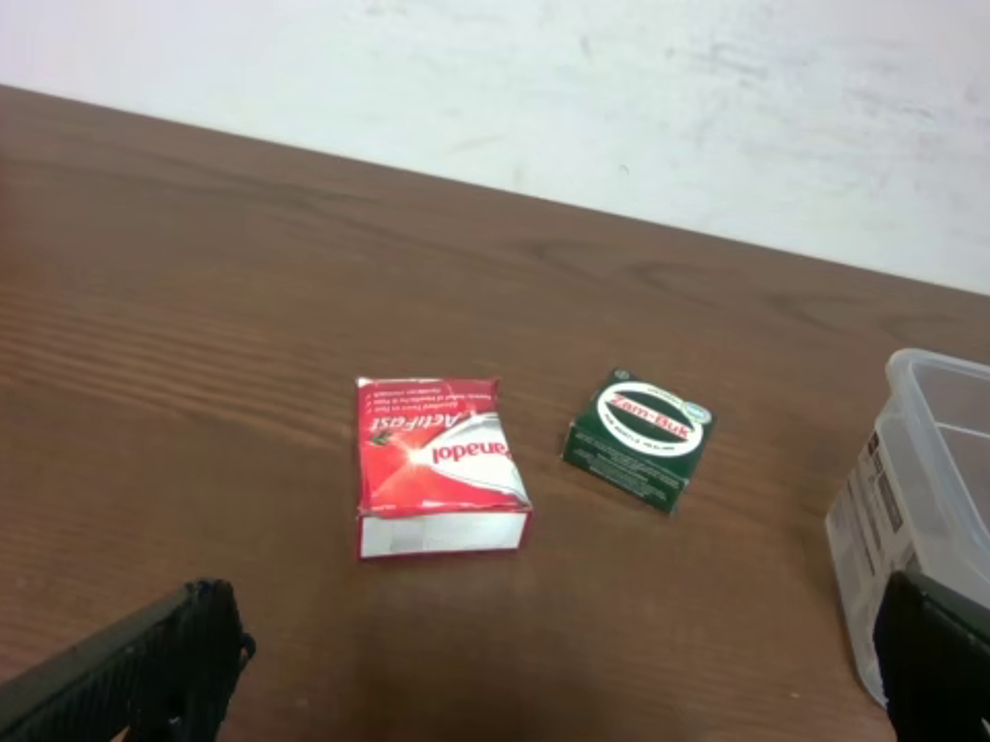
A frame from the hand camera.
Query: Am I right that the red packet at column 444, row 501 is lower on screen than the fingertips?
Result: No.
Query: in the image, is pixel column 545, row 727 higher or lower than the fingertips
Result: In the image, pixel column 545, row 727 appears lower than the fingertips.
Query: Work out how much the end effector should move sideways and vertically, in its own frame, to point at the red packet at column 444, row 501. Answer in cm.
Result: The sideways and vertical offset from the gripper's axis to the red packet at column 444, row 501 is 3.9 centimetres to the left and 9.2 centimetres down.
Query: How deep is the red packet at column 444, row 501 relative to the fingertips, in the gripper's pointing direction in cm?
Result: The approach depth from the fingertips to the red packet at column 444, row 501 is about 14.6 centimetres.
